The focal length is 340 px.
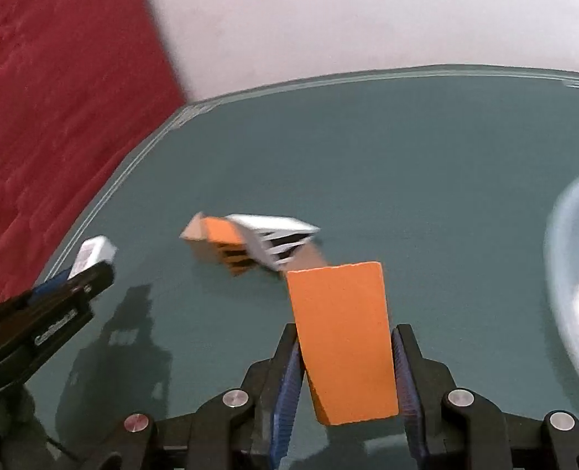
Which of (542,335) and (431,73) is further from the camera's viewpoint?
(431,73)

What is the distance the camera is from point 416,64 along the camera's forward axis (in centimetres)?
45.7

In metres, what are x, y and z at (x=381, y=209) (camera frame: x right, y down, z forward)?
(0.069, -0.019, 0.251)

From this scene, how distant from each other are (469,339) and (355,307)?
0.339 ft

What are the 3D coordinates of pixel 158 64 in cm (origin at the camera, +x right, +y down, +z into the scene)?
(-26.4, -32.0, 56.4)

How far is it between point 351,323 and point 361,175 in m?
0.212

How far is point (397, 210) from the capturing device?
245 mm

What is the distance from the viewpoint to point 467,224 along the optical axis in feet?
0.703

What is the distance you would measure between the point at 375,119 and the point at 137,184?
0.319 metres

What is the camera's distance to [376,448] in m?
0.138

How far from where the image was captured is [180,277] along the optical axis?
0.272 m

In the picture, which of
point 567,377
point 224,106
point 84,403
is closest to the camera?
point 567,377

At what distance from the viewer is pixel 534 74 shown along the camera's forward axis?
1.124 ft

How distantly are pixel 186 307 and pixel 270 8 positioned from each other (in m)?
0.488

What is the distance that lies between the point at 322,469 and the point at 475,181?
0.233 m

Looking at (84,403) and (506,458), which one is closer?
(506,458)

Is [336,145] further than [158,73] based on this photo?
No

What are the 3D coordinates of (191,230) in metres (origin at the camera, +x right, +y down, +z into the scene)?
(-0.077, -0.003, 0.260)

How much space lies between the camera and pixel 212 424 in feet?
0.221

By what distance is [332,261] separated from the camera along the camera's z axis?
0.231 m

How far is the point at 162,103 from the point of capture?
1.922 ft

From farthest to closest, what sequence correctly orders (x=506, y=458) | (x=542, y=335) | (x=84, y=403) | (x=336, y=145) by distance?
(x=336, y=145) → (x=84, y=403) → (x=542, y=335) → (x=506, y=458)

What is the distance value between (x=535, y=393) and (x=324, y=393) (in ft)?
0.379
